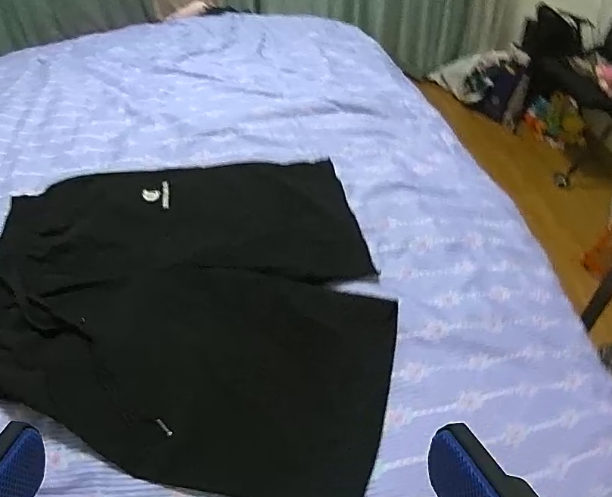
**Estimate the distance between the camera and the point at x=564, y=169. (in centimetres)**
195.9cm

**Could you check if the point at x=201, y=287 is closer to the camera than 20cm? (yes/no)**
no

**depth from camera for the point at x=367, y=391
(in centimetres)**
46.5cm

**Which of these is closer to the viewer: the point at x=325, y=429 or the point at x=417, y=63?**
the point at x=325, y=429

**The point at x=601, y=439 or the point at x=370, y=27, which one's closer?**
the point at x=601, y=439

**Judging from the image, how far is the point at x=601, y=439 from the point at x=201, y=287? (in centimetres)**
52.8cm

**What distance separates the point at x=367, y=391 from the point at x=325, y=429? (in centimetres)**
6.3cm

